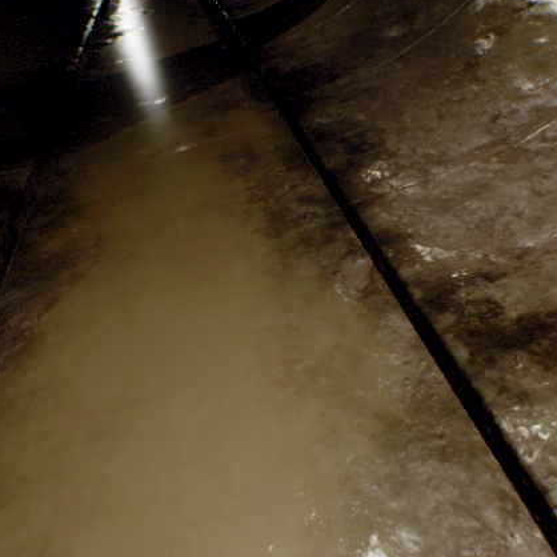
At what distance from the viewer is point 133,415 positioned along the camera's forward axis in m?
1.35

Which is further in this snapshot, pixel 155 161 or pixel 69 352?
pixel 155 161

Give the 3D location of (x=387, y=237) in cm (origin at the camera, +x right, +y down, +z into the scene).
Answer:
(40, -15, 163)

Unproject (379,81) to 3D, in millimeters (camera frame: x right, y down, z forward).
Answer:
(581, -1156, 2603)

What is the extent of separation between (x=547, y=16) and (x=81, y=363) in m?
2.62

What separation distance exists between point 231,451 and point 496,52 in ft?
7.50

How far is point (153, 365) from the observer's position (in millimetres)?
1489

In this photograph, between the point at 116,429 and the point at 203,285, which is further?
the point at 203,285

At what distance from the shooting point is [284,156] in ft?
8.15

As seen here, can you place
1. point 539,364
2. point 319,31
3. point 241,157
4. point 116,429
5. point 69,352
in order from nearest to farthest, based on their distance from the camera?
point 539,364
point 116,429
point 69,352
point 241,157
point 319,31

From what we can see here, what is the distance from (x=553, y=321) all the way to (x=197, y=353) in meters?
1.10

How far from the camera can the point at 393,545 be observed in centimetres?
100

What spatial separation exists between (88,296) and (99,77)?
11.3 feet

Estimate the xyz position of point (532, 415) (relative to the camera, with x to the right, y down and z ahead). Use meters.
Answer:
(0.61, 0.33, 1.06)

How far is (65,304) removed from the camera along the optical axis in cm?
180

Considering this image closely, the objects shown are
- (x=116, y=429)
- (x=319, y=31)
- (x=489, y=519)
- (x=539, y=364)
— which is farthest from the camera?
(x=319, y=31)

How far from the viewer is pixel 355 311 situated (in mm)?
1553

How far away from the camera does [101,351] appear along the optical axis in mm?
1574

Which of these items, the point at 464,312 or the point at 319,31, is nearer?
the point at 464,312

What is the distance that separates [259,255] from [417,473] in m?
1.06

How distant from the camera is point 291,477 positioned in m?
1.15

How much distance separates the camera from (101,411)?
1377mm

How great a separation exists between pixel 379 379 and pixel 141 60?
4.50 meters
